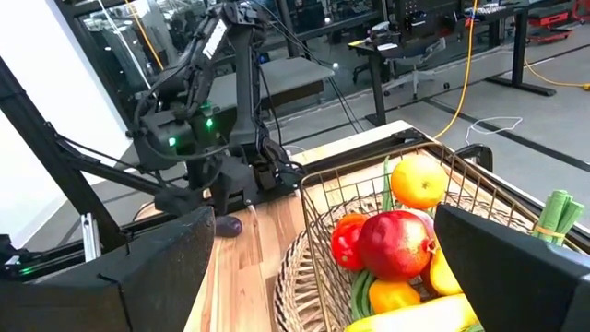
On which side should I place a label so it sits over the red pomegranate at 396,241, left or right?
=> right
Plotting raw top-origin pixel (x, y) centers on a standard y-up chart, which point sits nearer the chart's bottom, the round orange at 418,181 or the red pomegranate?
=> the round orange
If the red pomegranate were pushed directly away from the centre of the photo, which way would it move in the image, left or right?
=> right
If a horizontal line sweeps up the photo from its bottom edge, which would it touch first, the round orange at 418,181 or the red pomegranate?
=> the red pomegranate
